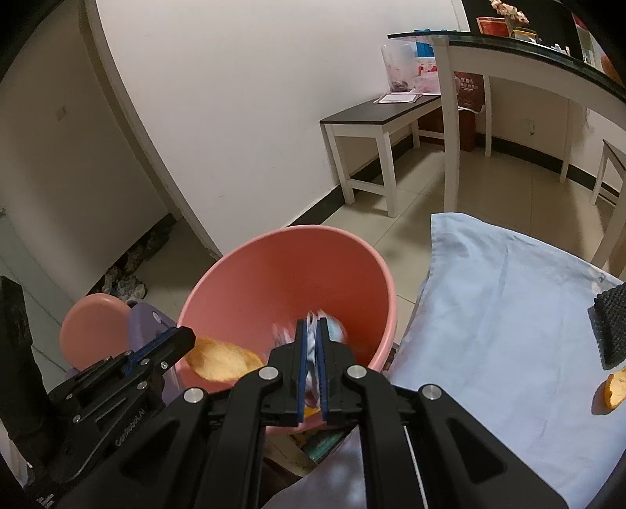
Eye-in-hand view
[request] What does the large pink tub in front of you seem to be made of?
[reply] Plastic
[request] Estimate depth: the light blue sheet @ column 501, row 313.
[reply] 16.7 cm
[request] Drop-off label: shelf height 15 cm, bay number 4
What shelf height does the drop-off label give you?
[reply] 15 cm
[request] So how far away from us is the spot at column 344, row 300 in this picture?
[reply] 28.9 cm
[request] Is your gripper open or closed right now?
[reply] Your gripper looks closed, or very nearly so.
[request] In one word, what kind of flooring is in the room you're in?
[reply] Tile
